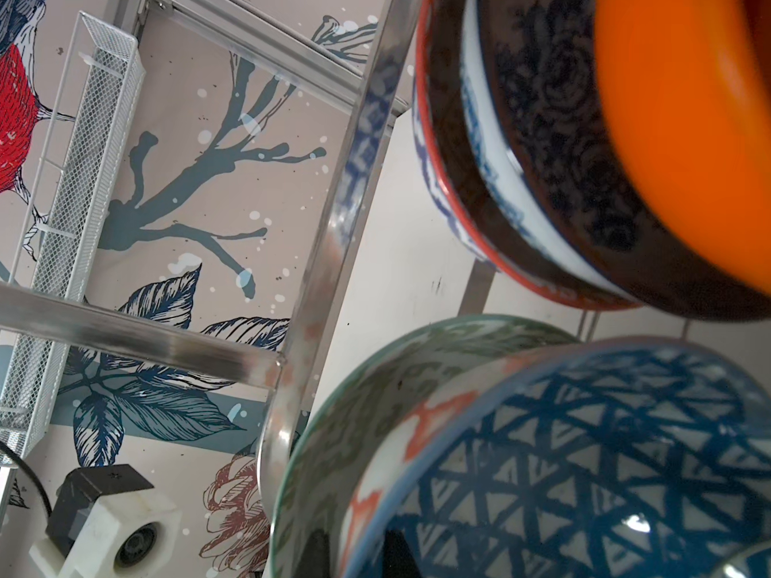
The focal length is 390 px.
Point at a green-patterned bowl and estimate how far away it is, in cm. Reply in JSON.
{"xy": [379, 384], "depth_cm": 10.3}
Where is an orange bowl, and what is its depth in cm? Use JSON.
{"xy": [712, 164], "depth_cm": 5.4}
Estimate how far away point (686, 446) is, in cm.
10.4
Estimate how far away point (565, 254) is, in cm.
8.4
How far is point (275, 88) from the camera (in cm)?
54.9
